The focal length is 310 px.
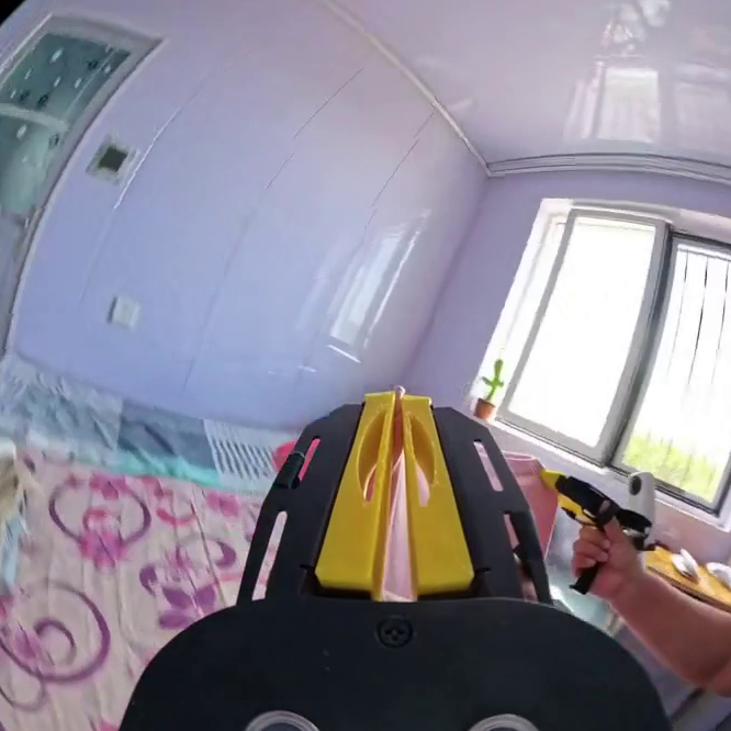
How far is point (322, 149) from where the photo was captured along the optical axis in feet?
5.082

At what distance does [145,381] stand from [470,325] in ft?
6.740

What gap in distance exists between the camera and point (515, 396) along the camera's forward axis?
5.951ft

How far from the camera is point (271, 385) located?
1.790m

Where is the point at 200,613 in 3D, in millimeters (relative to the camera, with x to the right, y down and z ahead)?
(-374, 509, 474)

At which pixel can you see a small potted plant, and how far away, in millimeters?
[491, 391], 1958 millimeters

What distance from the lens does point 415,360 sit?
240.1 centimetres

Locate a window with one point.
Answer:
(641, 361)

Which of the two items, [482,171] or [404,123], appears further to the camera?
[482,171]

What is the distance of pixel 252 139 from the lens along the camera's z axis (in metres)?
1.332

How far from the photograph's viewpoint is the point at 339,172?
165.8 centimetres

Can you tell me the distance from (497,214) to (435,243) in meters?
0.629

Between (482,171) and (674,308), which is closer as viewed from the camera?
(674,308)

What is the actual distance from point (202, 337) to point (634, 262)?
261.6 cm

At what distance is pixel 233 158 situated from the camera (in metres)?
1.317

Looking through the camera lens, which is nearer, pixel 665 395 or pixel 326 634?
pixel 326 634

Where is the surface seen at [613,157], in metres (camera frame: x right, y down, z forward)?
(1.731, -1.597, 1.500)

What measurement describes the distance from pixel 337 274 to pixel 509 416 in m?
1.393

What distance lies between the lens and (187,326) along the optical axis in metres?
1.437
